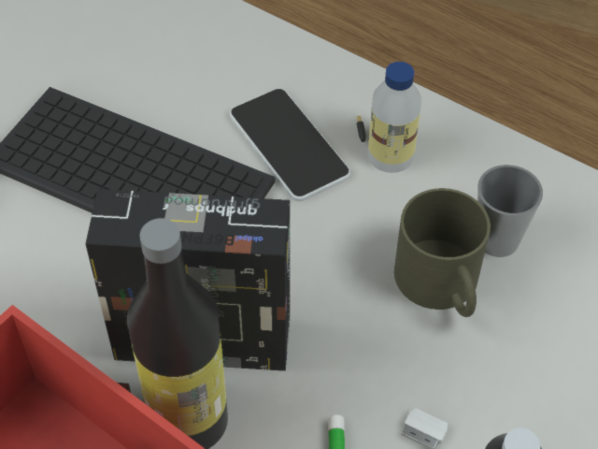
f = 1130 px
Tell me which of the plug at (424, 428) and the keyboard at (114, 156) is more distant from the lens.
The keyboard.
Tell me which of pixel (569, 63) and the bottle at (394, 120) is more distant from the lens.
Pixel (569, 63).
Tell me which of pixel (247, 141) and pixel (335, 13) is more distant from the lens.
Pixel (335, 13).
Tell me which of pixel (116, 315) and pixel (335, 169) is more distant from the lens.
Pixel (335, 169).
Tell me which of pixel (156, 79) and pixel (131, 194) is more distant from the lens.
Pixel (156, 79).
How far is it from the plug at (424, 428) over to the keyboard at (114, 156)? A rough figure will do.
~0.5m.
